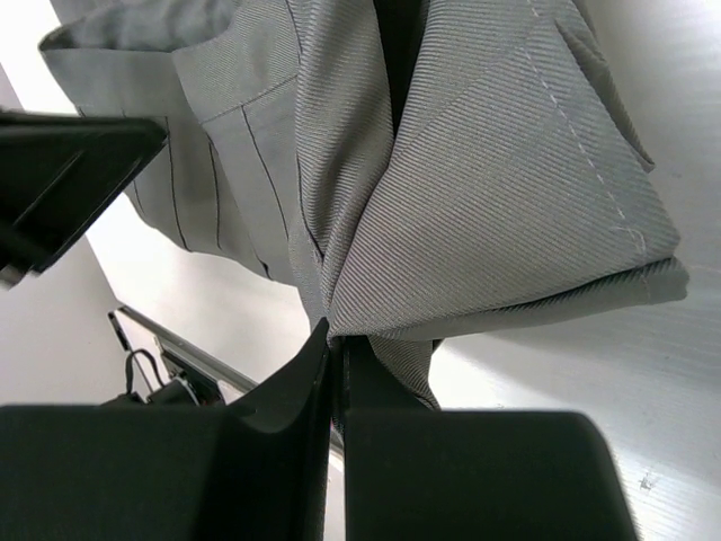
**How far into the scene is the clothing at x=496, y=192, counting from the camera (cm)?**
11.0 cm.

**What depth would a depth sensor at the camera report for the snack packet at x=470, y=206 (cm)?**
This photo doesn't show any snack packet.

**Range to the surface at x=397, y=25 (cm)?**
13.8 cm.

